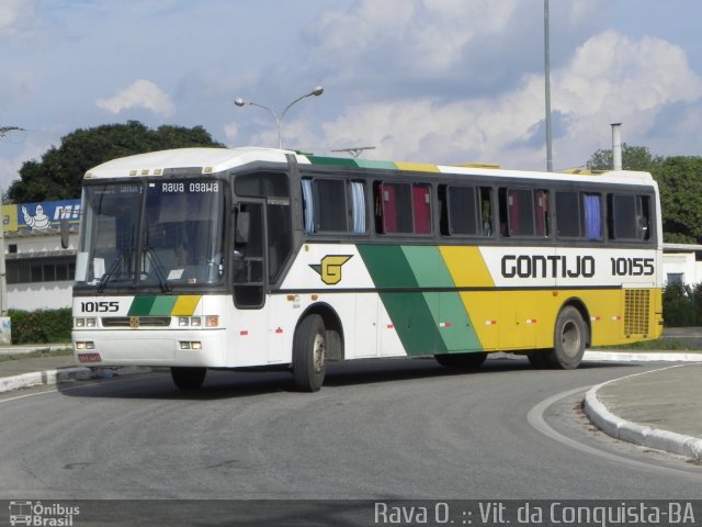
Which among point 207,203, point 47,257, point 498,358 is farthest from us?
point 47,257

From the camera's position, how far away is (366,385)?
2077 centimetres

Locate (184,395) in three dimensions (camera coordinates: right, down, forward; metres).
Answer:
(-2.39, 1.90, 19.02)

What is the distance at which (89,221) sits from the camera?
18.6 meters

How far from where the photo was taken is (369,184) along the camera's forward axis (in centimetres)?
2073

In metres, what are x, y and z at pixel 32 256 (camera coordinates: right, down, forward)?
(-17.12, -0.38, 71.00)

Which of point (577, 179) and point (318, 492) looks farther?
point (577, 179)

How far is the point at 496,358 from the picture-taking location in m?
30.5

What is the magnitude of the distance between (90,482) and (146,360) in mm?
7130

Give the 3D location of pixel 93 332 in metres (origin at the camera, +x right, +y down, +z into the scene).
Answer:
(-3.54, 0.94, 18.17)

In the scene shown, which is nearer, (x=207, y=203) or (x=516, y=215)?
(x=207, y=203)

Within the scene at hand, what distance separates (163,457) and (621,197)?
1587cm

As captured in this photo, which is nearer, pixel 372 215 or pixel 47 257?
pixel 372 215

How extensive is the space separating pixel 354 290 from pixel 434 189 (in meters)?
2.82

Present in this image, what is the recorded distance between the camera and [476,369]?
25375 millimetres

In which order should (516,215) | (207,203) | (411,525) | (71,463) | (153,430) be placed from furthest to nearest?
(516,215), (207,203), (153,430), (71,463), (411,525)

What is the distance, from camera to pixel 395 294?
2095 centimetres

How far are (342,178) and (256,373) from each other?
221 inches

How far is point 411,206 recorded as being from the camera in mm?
21500

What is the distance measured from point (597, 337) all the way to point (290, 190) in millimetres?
8820

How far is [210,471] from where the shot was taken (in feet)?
36.8

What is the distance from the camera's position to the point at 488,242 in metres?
23.0

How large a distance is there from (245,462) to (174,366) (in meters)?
6.09
